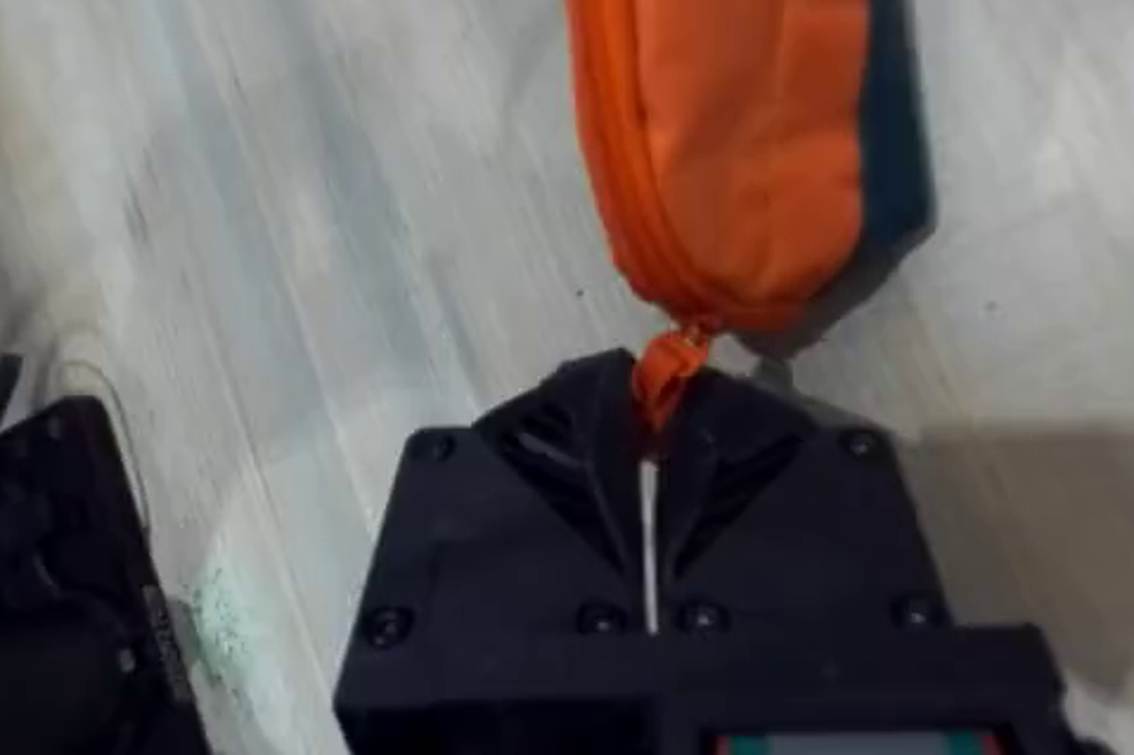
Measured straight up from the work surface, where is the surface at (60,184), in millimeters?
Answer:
Its height is 0 mm.
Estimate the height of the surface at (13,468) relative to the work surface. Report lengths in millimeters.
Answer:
Its height is 15 mm.
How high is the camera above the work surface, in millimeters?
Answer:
It's 239 mm up.
